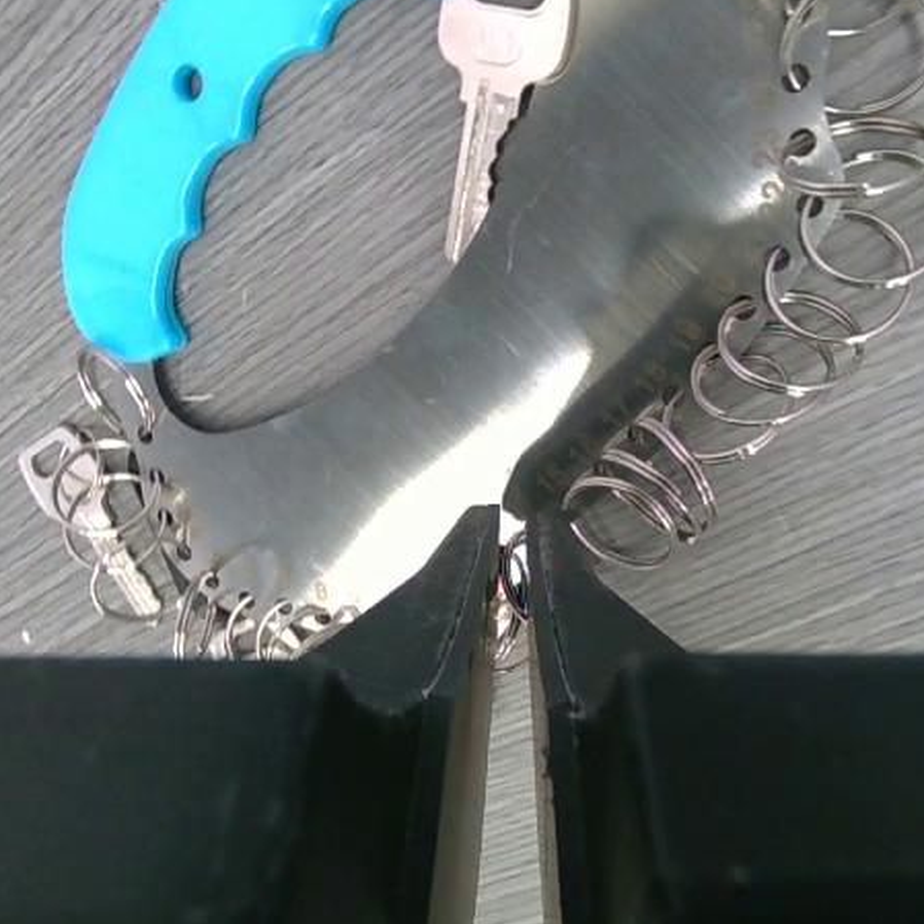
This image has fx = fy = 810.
Question: A cursor meant for the light-blue grip at pixel (247, 7) was placed on the silver key at pixel (505, 48) by mistake. Which direction, as seen in this photo, corrects it: left or right?
Answer: left

Question: For someone facing the lens head-on, which arm, left or right, could reach the light-blue grip at pixel (247, 7) without crossing their body?
Answer: right

